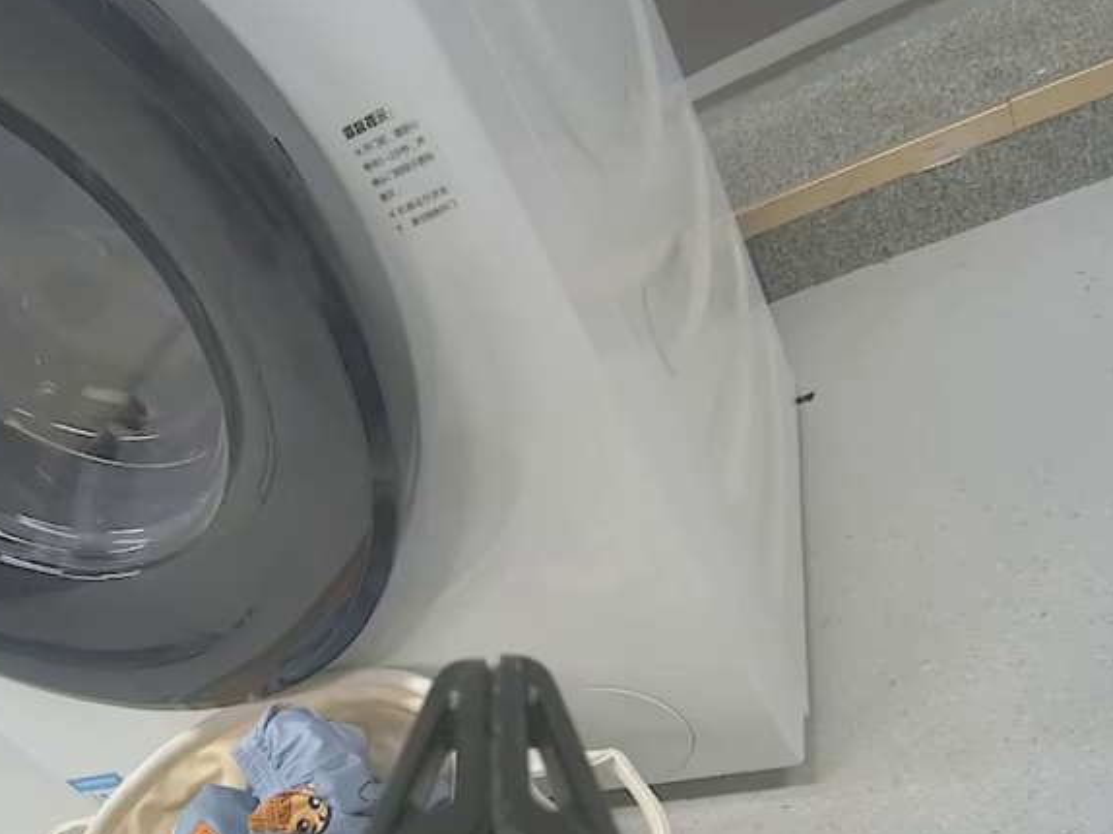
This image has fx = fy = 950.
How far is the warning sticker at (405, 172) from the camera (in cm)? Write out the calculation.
True size ~ 4.7 cm
Endpoints: (374, 111), (430, 222)
Apparent size = sqrt((430 - 374)**2 + (222 - 111)**2) = 124 px
Distance from the camera = focal length * true size / apparent size = 950 * 4.7 / 124 = 36.0 cm
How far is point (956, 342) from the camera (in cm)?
86.4
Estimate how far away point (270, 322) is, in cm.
40.3
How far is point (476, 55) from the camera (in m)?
0.377
